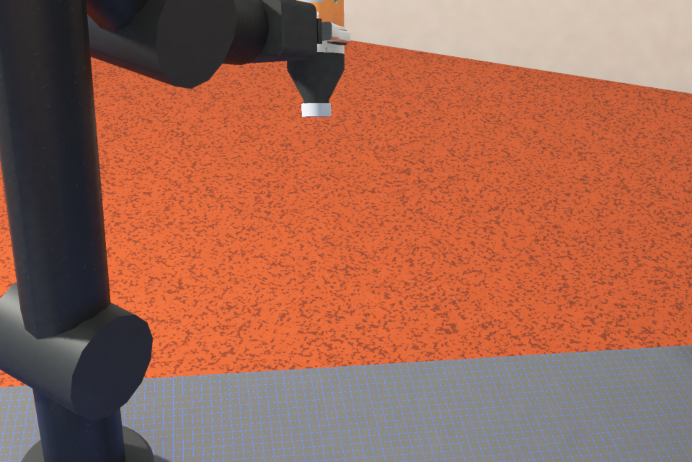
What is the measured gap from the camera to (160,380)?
1140 mm

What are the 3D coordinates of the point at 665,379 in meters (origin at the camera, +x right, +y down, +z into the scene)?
(0.358, 0.166, 1.172)

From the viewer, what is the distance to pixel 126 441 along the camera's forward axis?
3.311 ft

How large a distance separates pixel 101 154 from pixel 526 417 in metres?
2.038

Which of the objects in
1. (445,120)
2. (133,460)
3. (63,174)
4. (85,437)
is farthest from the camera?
(445,120)

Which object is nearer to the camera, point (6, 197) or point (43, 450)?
point (6, 197)

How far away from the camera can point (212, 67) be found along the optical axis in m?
0.859

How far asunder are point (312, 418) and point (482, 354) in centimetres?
117.1

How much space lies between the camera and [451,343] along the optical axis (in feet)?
7.373

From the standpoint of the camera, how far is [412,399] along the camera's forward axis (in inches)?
44.40

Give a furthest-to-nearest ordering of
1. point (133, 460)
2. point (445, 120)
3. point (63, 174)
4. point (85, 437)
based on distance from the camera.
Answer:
point (445, 120), point (133, 460), point (85, 437), point (63, 174)

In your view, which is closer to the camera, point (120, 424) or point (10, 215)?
point (10, 215)

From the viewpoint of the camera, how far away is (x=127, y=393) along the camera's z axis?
35.84 inches

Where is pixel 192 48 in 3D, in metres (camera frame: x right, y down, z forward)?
(-0.122, -0.145, 0.830)

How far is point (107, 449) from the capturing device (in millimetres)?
939

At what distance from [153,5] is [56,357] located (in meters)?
0.293

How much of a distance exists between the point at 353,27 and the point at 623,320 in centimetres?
170.0

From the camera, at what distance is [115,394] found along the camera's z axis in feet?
2.940

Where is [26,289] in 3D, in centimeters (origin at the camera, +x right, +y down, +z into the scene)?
(-25.7, 4.7, 84.1)

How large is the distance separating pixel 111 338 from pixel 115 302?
4.913ft

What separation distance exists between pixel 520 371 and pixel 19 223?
0.601 m

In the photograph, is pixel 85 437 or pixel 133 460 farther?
pixel 133 460

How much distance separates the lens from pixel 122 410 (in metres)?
1.097
